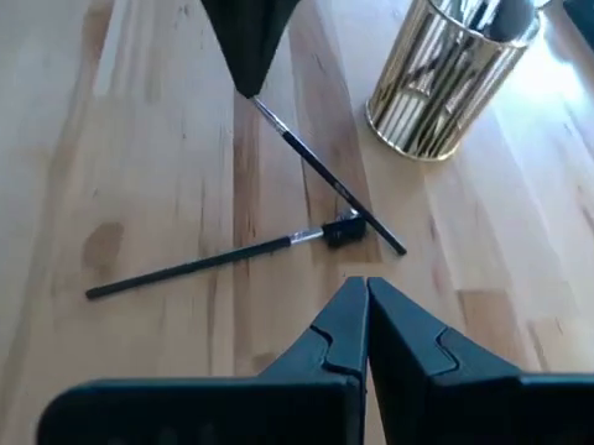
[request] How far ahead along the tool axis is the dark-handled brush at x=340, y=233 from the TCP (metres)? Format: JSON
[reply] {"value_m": 0.130}
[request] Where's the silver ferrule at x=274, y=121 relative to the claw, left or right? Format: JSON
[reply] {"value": "left"}
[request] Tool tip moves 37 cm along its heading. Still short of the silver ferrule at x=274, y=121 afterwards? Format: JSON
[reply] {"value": false}
